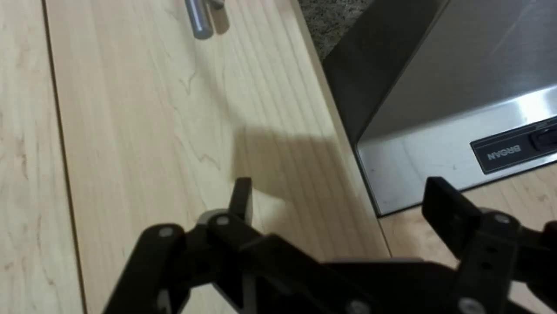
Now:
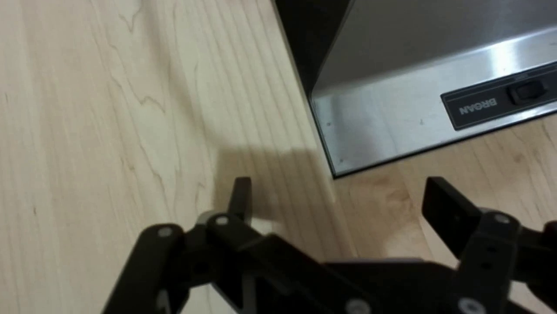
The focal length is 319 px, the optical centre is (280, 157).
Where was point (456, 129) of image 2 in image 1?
[485, 173]
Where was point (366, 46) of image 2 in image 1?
[406, 108]
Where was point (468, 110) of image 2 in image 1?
[495, 156]
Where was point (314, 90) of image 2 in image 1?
[359, 142]
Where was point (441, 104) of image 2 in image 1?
[471, 150]
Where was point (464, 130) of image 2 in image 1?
[492, 173]
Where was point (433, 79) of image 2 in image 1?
[464, 129]
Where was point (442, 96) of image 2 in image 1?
[471, 143]
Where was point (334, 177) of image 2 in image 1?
[378, 216]
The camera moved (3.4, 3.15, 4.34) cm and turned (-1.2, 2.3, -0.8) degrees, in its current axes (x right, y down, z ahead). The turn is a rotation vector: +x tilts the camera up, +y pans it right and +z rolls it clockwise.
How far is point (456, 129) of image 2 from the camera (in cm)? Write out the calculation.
In image 1: (485, 173)
Lens distortion: small
Corrected for the turn = (485, 173) rotated by (1.2, -2.3, 0.8) degrees = (467, 169)
Disparity in y = 169 − 129 = 40 px
Pixels from centre = 169 − 157 = 12 px
Depth = (focal length × move down − pixels from centre × move ahead) ÷ disparity = (319 × 3.15 − 12 × 4.34) ÷ 40 = (1004.85 − 52.08) ÷ 40 = 952.77 ÷ 40 = 23.8 cm
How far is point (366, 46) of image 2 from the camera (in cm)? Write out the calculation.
In image 1: (406, 108)
Lens distortion: small
Corrected for the turn = (406, 108) rotated by (1.2, -2.3, 0.8) degrees = (393, 104)
Disparity in y = 104 − 46 = 58 px
Pixels from centre = 104 − 157 = -53 px
Depth = (focal length × move down − pixels from centre × move ahead) ÷ disparity = (319 × 3.15 − (-53) × 4.34) ÷ 58 = (1004.85 − (-230.02)) ÷ 58 = 1234.87 ÷ 58 = 21.3 cm
